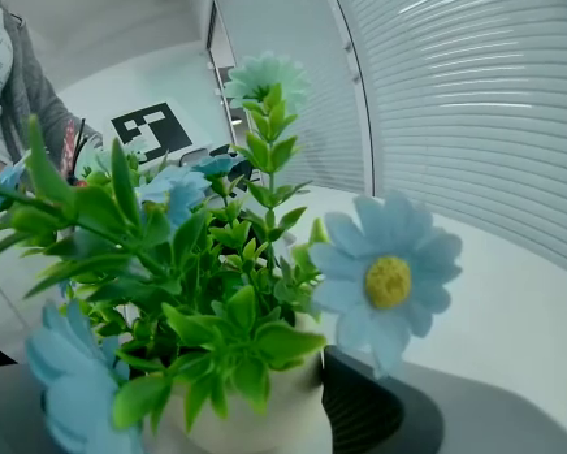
Could you work out the distance between the point at 310,102 and the point at 325,194 (centimeters)?
Answer: 43.9 centimeters
Could you work out the distance between the point at 408,171 and the point at 226,116 (centimeters)?
Answer: 229.3 centimeters
Could you work out the distance between the point at 212,77 and the point at 316,107 (centimeters)?
Answer: 207.7 centimeters
Distance of the point at 310,102 from the lens (centimeters)?
Answer: Around 77.6 centimeters.
what is distance of the point at 316,107 to the camera
Give it in centimeters.
Answer: It's 75.6 centimeters away.
The point at 325,194 and the point at 408,171: which one is nearer to the camera?
Answer: The point at 408,171 is the nearer one.
Looking at this photo, what's the depth of the point at 226,116 (centimeters)?
Answer: 220.8 centimeters.
